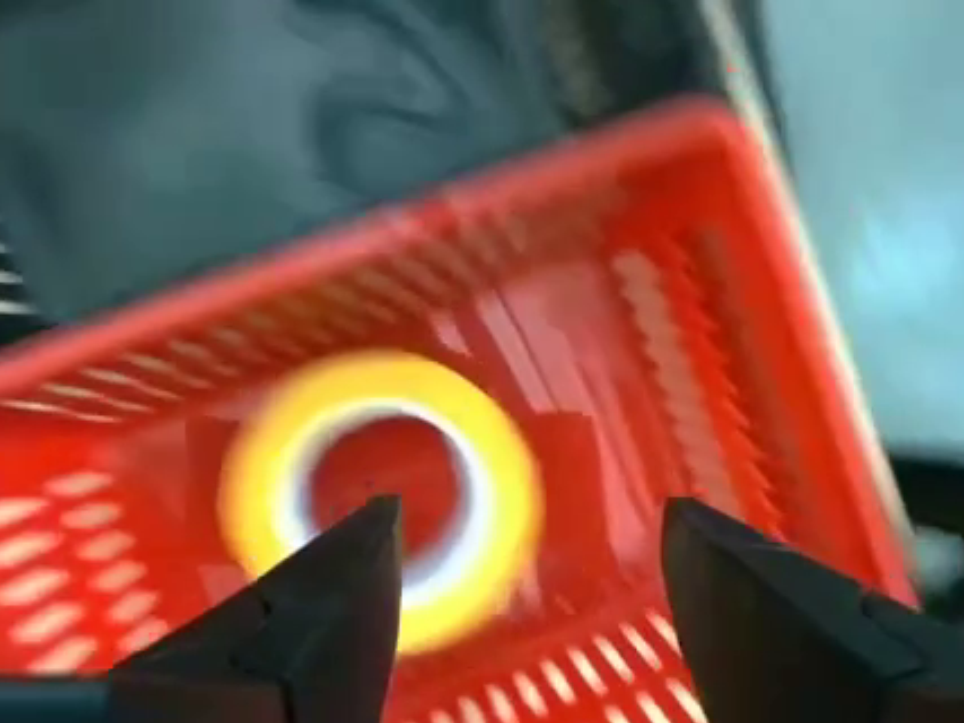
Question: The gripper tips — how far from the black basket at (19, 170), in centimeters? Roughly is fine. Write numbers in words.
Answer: Fourteen centimetres

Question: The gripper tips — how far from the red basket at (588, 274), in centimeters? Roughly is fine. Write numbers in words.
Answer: Seven centimetres

